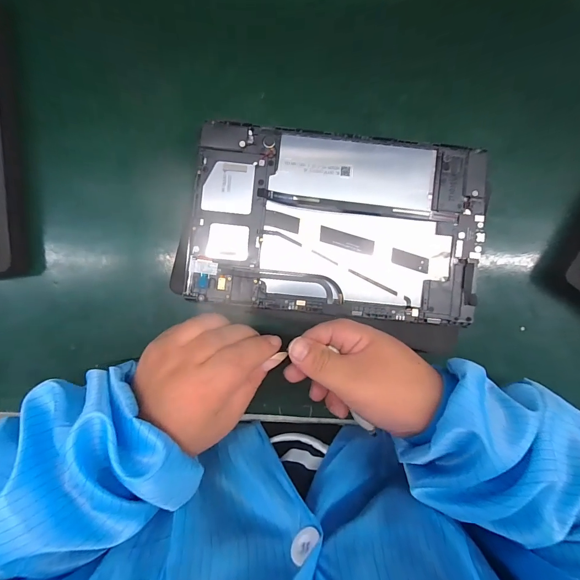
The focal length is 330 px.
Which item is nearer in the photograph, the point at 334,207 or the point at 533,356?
the point at 334,207

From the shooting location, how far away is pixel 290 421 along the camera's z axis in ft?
0.985

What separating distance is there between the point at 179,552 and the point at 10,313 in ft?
0.817

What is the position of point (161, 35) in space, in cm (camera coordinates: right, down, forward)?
(-12.2, -24.4, 30.4)

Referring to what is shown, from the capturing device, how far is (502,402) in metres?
0.219

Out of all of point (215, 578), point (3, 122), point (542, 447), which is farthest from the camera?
point (3, 122)

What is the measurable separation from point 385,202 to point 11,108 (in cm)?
32.9

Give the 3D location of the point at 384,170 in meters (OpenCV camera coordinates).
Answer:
(0.079, -0.101, 0.273)

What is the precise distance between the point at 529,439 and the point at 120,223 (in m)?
0.344

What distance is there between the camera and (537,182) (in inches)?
13.97

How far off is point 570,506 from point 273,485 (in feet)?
0.593

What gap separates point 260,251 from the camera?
0.272 m

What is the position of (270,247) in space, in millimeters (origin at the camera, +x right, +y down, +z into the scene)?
(-16, -36, 272)

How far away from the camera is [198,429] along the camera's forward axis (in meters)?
0.199

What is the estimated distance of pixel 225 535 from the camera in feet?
0.668

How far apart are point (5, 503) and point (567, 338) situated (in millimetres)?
423

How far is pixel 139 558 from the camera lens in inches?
7.83

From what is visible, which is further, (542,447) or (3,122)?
(3,122)

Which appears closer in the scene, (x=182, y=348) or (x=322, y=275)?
(x=182, y=348)

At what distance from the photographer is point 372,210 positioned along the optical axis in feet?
0.909

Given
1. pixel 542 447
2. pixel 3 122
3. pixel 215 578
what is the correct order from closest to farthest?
pixel 215 578 < pixel 542 447 < pixel 3 122

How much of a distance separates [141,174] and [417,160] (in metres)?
0.243

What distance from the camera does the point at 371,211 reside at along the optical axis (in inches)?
10.92
